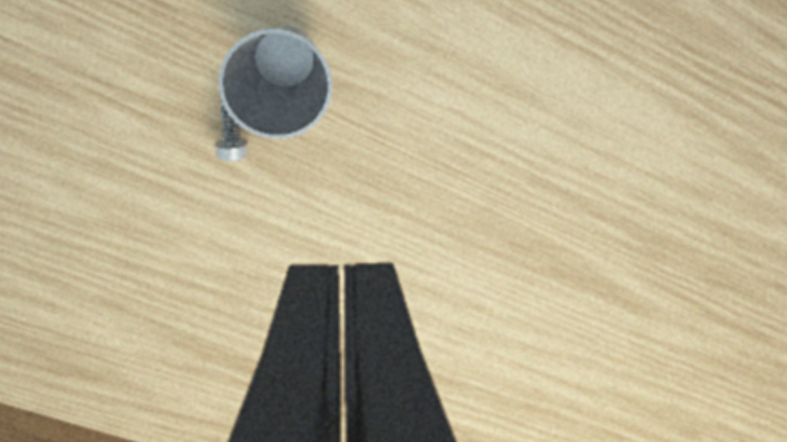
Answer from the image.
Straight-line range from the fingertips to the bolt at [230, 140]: 37.9cm.
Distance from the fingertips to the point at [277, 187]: 41.3cm.
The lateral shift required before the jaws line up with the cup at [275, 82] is 5.9cm to the left.
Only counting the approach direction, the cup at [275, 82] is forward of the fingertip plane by 37.2cm.
